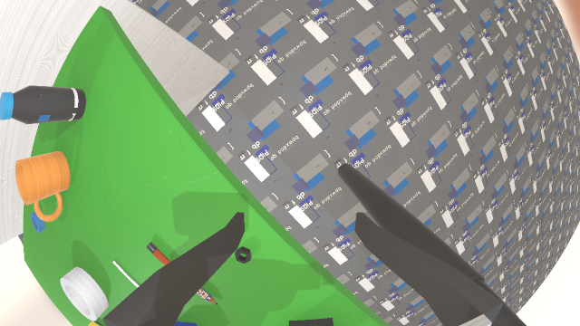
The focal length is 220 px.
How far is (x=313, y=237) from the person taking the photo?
122.6cm

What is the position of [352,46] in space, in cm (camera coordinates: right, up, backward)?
(33.8, 62.6, -102.5)

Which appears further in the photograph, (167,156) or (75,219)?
(75,219)

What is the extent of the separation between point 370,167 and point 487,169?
3.248 feet

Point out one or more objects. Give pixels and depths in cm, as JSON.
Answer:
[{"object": "pencil", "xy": [167, 260], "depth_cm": 22.6}, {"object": "nut", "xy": [241, 257], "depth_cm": 22.3}, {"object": "mug", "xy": [51, 179], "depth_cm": 17.7}, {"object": "bottle", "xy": [57, 110], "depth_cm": 15.0}]

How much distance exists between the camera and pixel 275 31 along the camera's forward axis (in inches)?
40.13

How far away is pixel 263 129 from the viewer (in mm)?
1118

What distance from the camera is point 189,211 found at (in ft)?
0.72

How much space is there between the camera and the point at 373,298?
1321 mm

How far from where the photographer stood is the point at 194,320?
25.5cm

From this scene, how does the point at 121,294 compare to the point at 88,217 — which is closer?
the point at 88,217

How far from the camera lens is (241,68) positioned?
106.1 cm

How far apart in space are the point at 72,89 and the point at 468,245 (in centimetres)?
214.9

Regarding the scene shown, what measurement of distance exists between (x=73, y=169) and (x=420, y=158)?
4.669 ft

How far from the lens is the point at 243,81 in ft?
3.52

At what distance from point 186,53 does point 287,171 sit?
75.9cm

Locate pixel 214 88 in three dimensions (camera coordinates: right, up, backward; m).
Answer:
(-0.408, 0.403, -1.082)

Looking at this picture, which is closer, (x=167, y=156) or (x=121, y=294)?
(x=167, y=156)
